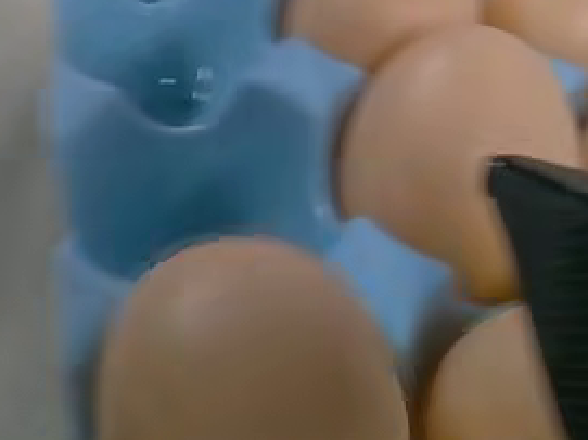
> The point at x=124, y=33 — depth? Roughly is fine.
about 19 cm
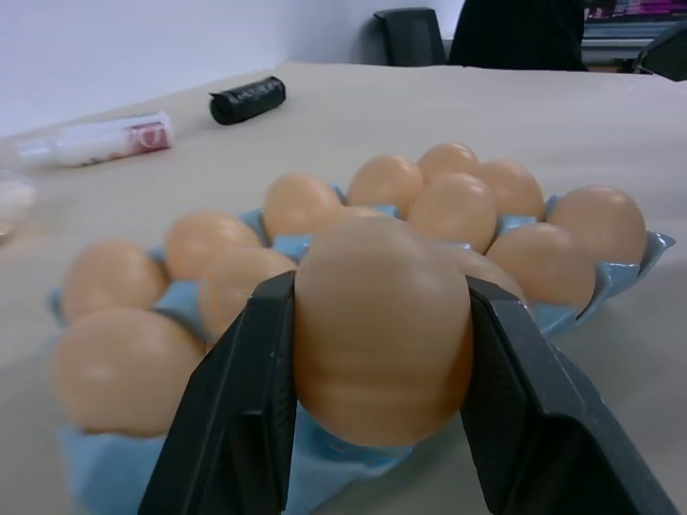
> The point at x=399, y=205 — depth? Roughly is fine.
about 20 cm
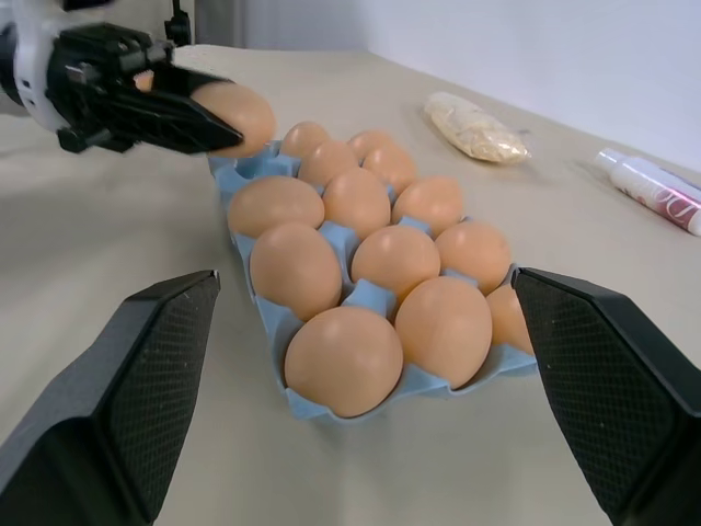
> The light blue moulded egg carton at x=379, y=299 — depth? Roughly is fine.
about 19 cm
